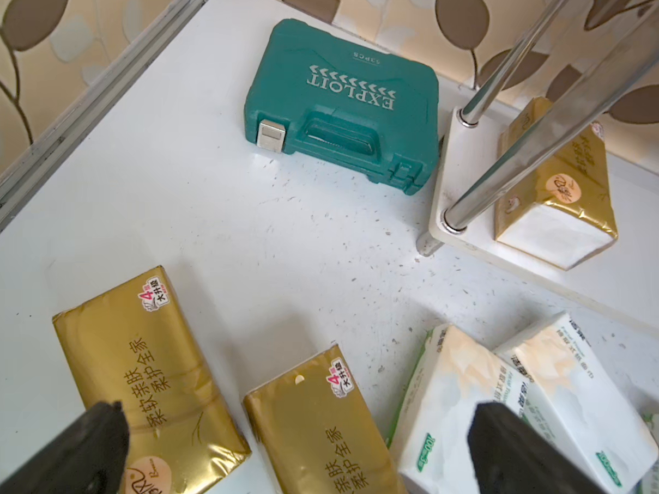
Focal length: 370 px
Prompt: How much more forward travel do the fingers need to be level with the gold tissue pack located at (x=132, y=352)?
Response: Close to 13.1 cm.

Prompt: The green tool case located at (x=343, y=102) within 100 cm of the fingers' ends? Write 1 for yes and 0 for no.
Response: 1

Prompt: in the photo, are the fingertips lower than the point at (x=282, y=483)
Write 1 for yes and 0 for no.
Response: 0.

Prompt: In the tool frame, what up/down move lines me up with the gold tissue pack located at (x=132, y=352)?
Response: Go 11.4 cm down.

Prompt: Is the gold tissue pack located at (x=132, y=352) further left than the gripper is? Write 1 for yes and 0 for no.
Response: 1

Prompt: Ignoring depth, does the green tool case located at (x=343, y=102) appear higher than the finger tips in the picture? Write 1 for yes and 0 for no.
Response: 1.

